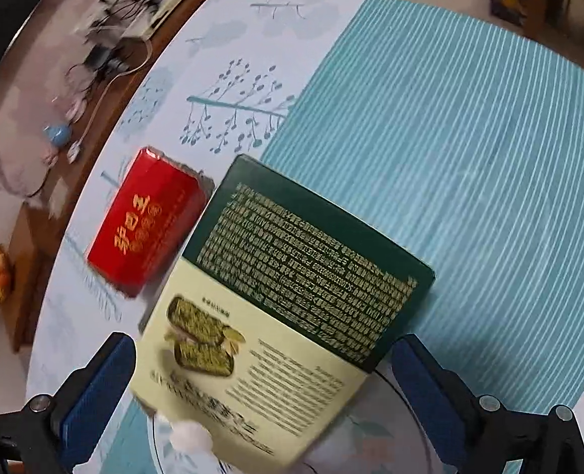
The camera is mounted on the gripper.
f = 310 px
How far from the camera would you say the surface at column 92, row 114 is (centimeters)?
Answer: I'd say 96.6 centimeters.
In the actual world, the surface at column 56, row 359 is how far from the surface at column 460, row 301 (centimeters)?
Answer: 34.1 centimeters or so.
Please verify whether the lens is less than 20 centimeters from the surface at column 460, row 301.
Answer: Yes.
